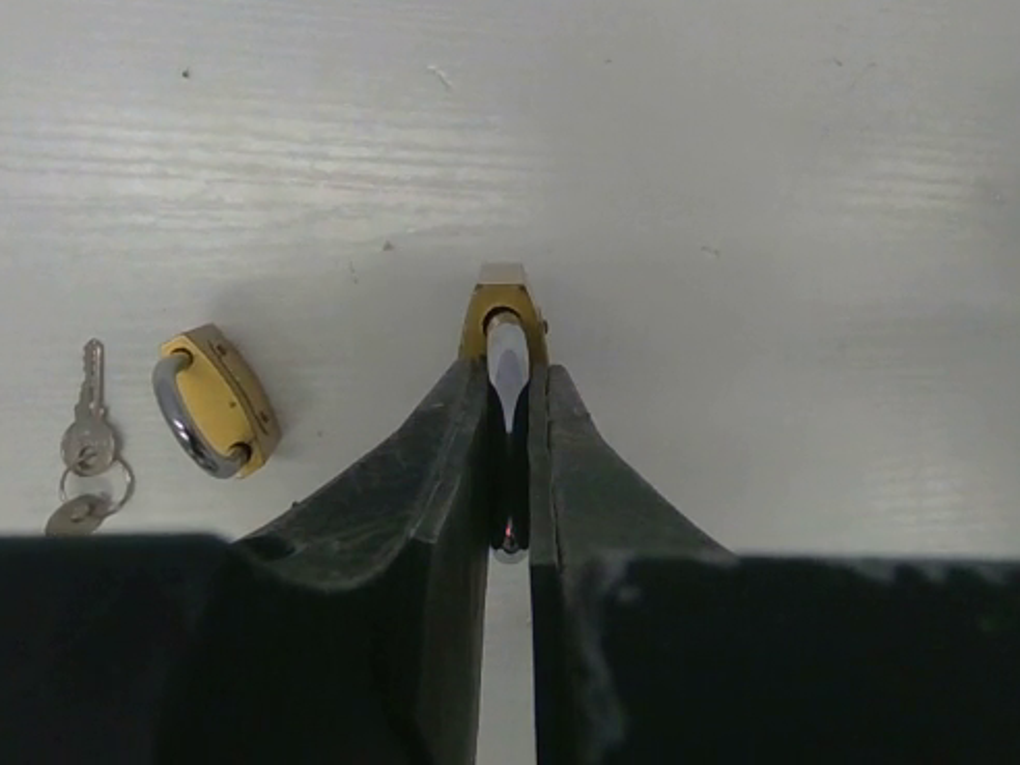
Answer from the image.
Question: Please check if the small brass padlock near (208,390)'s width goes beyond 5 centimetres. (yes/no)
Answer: no

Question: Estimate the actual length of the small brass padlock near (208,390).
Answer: 3.6 centimetres

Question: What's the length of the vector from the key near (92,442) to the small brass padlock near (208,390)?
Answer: 4.9 centimetres

